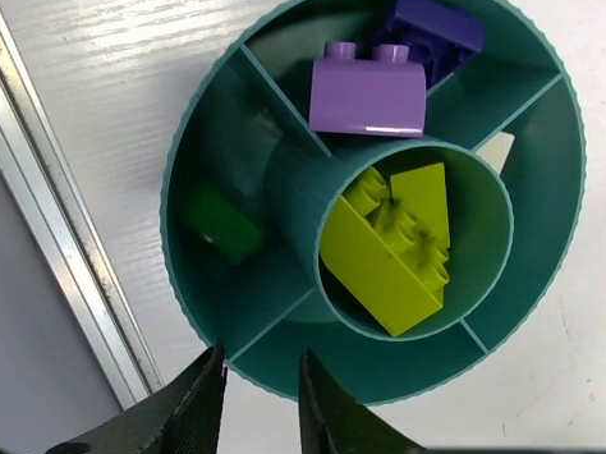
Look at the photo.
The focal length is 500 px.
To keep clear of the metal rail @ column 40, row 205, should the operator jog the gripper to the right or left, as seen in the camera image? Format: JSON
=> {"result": "right"}
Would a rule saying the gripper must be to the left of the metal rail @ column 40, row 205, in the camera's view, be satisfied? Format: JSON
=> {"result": "no"}
